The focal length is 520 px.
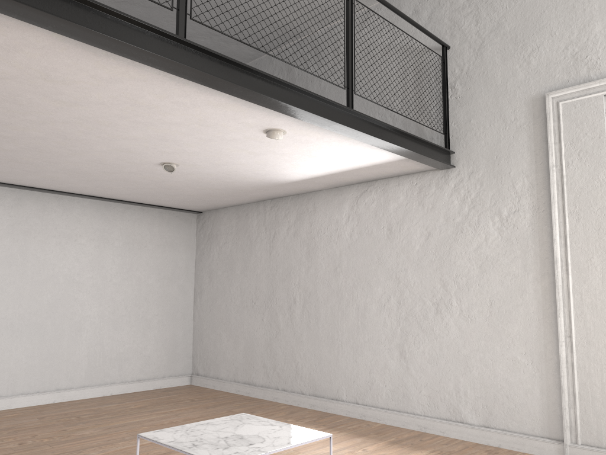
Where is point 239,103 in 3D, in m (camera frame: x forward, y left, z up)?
(3.36, 0.41, 0.82)

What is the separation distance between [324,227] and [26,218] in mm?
3430

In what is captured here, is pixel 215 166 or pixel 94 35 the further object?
pixel 215 166

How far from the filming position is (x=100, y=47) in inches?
102

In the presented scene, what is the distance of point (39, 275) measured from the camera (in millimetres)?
6109

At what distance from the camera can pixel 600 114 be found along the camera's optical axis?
411 centimetres

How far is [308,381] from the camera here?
595 centimetres

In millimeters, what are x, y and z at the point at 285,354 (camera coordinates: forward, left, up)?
(6235, 207, -1454)

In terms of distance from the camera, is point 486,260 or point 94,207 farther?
point 94,207

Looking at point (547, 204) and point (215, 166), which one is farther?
point (215, 166)

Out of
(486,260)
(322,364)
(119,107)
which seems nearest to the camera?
(119,107)

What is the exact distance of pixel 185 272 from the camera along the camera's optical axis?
7.55 metres

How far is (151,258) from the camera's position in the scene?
7174 millimetres

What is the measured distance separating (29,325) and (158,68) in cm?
439

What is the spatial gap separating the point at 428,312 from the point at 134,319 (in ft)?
12.9

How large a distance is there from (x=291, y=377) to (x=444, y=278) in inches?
90.4

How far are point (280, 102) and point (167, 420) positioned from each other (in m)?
3.55

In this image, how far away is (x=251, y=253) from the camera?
6.84m

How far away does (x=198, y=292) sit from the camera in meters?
7.56

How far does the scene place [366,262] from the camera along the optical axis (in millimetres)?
5536

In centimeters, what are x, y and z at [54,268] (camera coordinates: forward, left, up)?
(624, 295, -44)

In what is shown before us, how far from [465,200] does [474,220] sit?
0.67ft

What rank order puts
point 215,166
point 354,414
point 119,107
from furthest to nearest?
1. point 354,414
2. point 215,166
3. point 119,107
